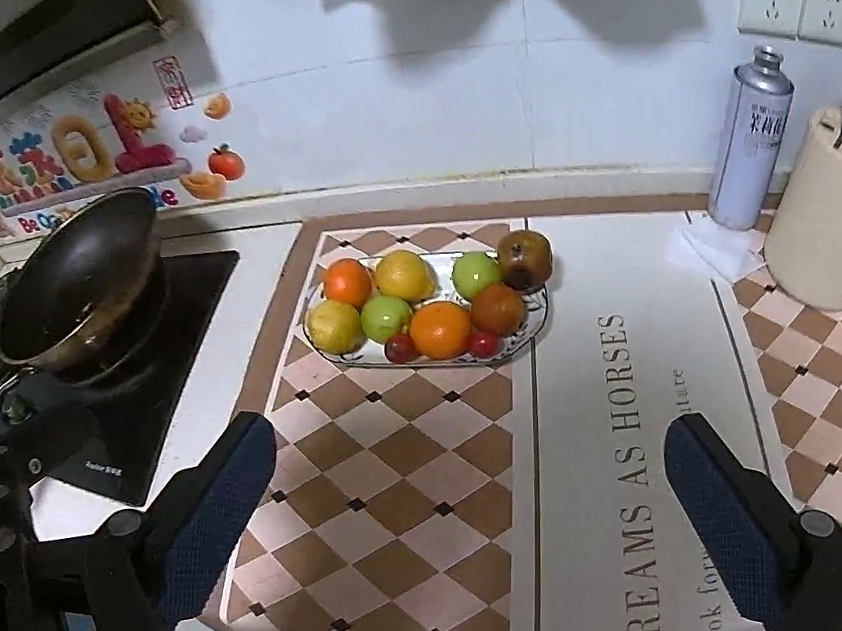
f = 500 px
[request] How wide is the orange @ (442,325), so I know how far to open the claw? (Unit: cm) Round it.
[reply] About 6 centimetres.
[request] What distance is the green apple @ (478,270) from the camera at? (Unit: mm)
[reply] Estimated at 547 millimetres.
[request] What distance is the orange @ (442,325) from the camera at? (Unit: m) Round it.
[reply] Looks like 0.50 metres.
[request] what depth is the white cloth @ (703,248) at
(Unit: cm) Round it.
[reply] I'd estimate 58 centimetres.
